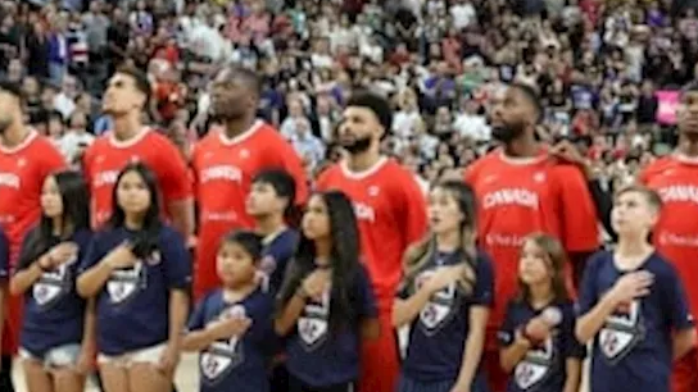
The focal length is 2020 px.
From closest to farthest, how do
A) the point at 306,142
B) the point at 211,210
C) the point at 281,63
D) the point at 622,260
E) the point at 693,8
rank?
the point at 622,260
the point at 211,210
the point at 306,142
the point at 281,63
the point at 693,8

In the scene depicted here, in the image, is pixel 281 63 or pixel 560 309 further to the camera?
pixel 281 63

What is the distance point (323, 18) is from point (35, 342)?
15.9 meters

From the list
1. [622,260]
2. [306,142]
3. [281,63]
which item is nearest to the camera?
[622,260]

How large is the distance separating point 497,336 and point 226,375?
998mm

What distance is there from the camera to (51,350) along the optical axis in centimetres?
803

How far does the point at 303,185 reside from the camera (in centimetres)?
794

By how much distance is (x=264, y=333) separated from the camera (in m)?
7.40

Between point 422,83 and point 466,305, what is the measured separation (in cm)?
1611

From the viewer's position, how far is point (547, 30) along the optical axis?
2580 centimetres

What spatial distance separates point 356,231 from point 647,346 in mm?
1178

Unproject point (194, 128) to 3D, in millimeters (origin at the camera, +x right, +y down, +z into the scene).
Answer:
(-1353, -588, 17741)

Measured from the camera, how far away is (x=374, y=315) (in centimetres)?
730

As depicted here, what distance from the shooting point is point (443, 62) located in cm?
2401

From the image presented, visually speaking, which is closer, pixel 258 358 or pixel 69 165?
pixel 258 358

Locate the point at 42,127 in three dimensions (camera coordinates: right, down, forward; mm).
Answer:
(-2365, -530, 15677)

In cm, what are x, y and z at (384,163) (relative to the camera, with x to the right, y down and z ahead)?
(13, -12, 764)

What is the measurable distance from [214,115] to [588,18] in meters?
18.8

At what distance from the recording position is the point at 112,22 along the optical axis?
827 inches

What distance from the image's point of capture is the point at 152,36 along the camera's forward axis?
21.0 meters

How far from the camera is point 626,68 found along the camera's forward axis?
25009 millimetres

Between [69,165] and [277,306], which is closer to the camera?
[277,306]

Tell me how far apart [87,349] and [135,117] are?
3.15 feet
